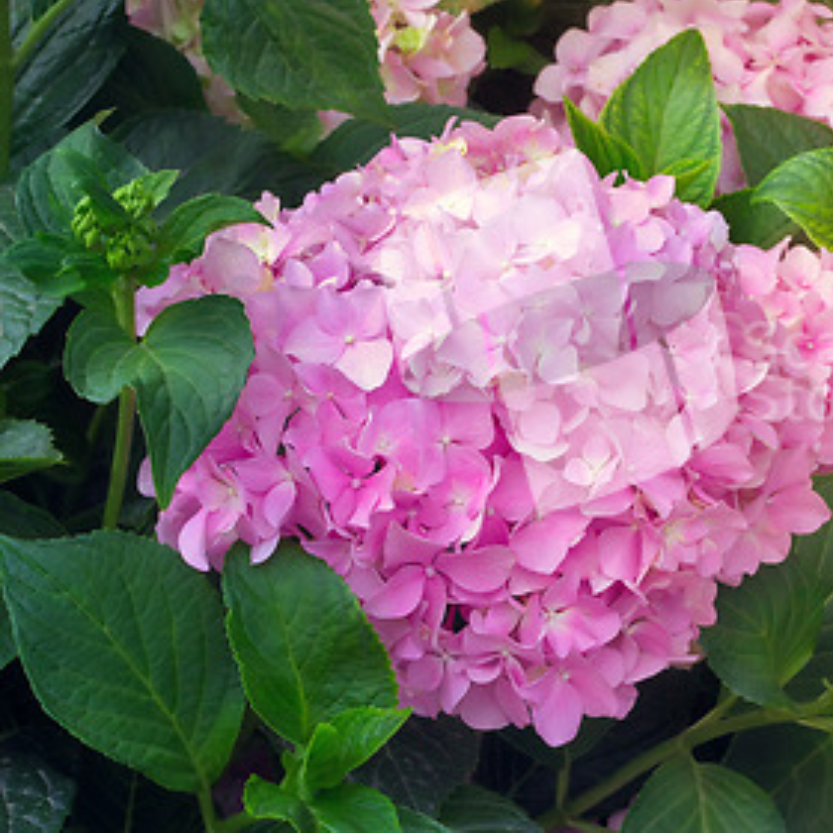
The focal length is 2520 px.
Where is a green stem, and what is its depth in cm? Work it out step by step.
Location: (123, 417)
Edge pixels: (114, 528), (126, 278)
Apparent span = sqrt((126 - 114)^2 + (528 - 278)^2) = 250 px
Physical span: about 6.3 cm
Distance from the camera = focal length * physical span / apparent span = 2520 * 6.3 / 250 = 63.5 cm
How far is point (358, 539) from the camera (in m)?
0.602
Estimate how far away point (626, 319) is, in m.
0.606
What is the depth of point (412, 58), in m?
0.770
